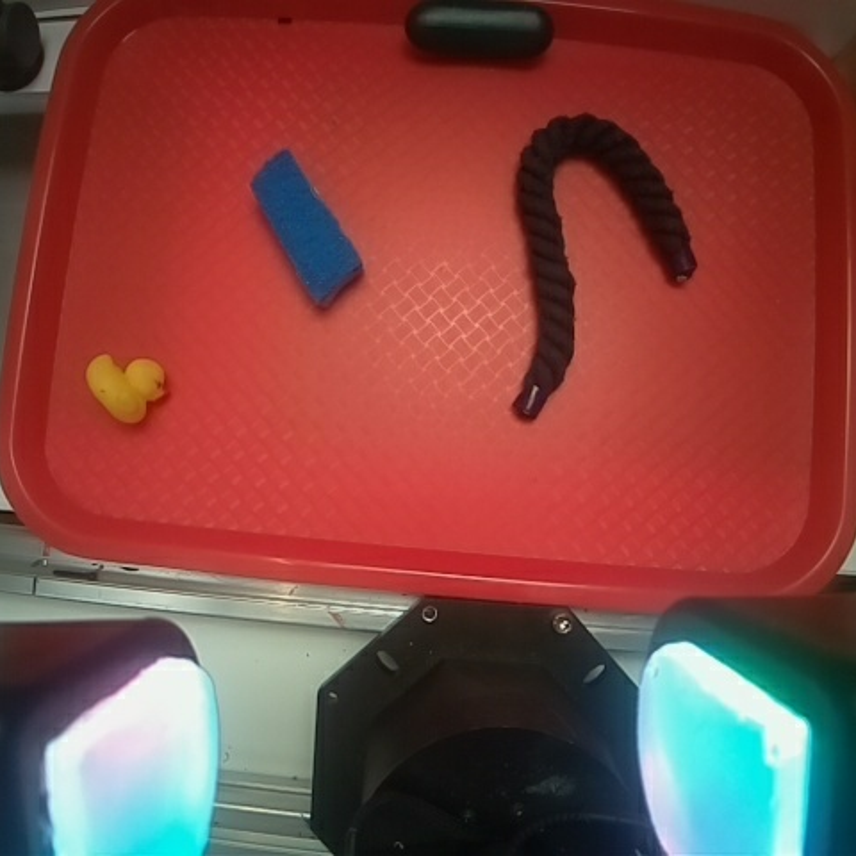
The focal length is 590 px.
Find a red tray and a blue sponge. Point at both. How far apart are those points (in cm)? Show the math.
Red tray: at (439, 534), depth ≈ 28.2 cm
Blue sponge: at (309, 229), depth ≈ 27.0 cm
Difference across the image ≈ 15.5 cm
Depth difference = 28.2 − 27.0 = 1.2 cm
Distance = √(difference across the image² + depth difference²) = √(15.5² + 1.2²) = 15.5 cm
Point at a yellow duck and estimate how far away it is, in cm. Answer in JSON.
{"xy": [125, 389], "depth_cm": 26.6}
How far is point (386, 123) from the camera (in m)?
0.29
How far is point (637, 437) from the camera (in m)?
0.28
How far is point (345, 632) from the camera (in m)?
0.28
